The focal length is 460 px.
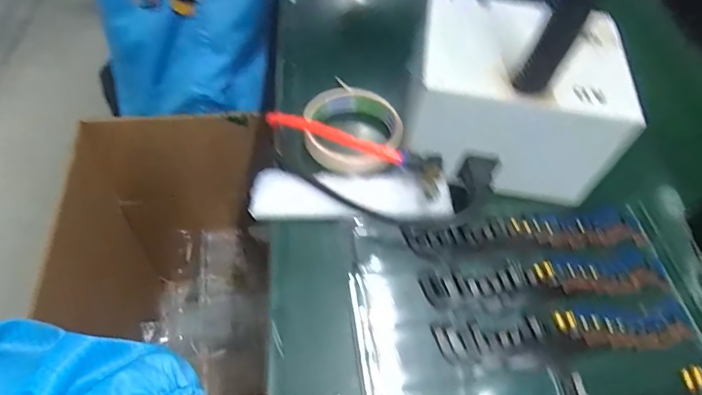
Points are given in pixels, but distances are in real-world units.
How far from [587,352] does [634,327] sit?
0.151ft

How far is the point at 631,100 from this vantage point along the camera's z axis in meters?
0.330

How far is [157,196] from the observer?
2.758ft

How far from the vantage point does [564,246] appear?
0.377 metres

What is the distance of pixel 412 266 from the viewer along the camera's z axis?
35.6 centimetres

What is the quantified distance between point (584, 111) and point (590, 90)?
0.020m

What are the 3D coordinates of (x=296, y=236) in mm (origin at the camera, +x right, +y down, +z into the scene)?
(-43, 31, 367)

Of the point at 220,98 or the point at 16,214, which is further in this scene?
the point at 16,214

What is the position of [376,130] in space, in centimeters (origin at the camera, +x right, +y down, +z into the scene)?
(2.6, -6.7, 46.2)

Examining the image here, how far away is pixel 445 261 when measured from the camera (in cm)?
36.0

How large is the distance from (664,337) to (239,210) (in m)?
0.705

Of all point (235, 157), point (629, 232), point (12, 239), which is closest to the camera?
point (629, 232)

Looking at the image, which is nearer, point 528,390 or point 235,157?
point 528,390

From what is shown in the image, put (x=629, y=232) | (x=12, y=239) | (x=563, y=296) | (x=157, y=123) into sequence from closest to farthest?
(x=563, y=296) < (x=629, y=232) < (x=157, y=123) < (x=12, y=239)

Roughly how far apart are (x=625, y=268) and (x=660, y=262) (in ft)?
0.108

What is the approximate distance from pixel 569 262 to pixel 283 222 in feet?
0.756

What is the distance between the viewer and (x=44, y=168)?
1361mm

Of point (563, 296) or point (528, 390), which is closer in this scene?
point (528, 390)

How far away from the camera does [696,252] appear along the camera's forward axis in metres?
0.377

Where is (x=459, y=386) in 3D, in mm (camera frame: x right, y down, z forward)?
(73, 127, 310)

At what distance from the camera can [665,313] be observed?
35.0cm

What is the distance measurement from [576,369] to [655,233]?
0.487 feet

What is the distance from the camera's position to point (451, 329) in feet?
1.082
